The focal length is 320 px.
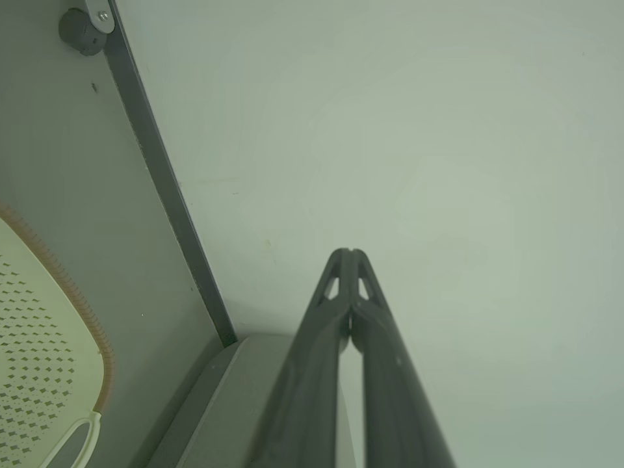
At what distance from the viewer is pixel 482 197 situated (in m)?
0.570

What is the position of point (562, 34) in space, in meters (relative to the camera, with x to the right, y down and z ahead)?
(0.375, -0.303, 0.433)

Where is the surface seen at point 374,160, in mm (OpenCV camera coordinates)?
(118, -137, 593)

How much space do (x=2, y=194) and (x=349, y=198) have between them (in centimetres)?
52.8

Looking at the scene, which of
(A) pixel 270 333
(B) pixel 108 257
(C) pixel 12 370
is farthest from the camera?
(A) pixel 270 333

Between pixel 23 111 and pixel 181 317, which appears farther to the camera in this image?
pixel 181 317

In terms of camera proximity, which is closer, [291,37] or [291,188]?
[291,37]

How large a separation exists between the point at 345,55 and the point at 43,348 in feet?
1.973

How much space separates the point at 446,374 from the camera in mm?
784

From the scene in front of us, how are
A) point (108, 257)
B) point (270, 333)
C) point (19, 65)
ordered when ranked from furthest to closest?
point (270, 333) → point (108, 257) → point (19, 65)

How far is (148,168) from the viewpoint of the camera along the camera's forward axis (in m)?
0.703

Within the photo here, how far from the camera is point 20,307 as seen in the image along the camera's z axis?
1.265 ft

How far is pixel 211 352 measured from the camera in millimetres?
864

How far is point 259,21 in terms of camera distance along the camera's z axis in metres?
0.535

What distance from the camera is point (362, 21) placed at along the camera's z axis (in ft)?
1.641

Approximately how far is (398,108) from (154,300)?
62.4cm

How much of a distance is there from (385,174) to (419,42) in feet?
0.726

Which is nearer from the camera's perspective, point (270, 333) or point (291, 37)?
point (291, 37)

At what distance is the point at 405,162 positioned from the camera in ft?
1.903

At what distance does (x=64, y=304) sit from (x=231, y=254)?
0.400m

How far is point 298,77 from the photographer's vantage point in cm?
56.0

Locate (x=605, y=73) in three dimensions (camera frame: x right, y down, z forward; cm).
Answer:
(45.1, -25.1, 43.4)

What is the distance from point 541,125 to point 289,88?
0.436m
